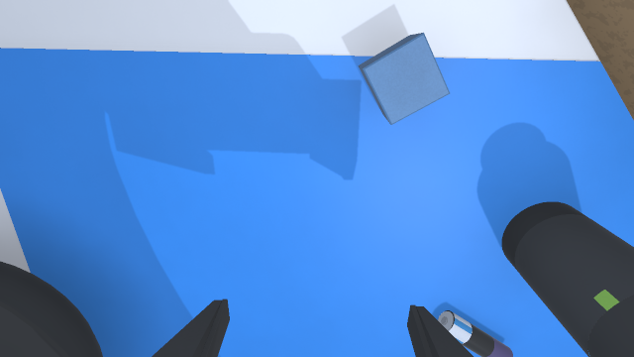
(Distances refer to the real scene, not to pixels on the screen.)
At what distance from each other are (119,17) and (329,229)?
0.497 feet

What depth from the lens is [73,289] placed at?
0.218m

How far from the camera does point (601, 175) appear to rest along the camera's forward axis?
0.572 feet

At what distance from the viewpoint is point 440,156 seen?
174 mm

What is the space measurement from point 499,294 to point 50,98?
10.98 inches

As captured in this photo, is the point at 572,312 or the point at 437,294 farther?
the point at 437,294

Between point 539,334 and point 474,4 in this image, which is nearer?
point 474,4

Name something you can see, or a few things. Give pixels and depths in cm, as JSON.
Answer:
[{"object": "battery", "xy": [474, 336], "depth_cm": 20.2}, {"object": "bottle", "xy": [577, 275], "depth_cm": 13.8}, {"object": "cube", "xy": [404, 77], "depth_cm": 13.5}]

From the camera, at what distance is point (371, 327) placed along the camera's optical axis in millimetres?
219

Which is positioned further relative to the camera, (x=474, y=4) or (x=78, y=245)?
(x=78, y=245)

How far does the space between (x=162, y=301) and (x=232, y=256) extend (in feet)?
0.205

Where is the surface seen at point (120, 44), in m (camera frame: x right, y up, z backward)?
(-0.096, 0.066, -0.162)

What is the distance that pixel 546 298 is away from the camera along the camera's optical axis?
0.500ft

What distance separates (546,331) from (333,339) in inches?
5.45

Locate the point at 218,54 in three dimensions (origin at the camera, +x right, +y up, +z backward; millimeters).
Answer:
(-48, 60, -160)

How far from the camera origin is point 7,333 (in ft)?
0.755

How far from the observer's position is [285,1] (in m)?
0.152

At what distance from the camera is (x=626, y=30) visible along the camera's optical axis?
0.423ft
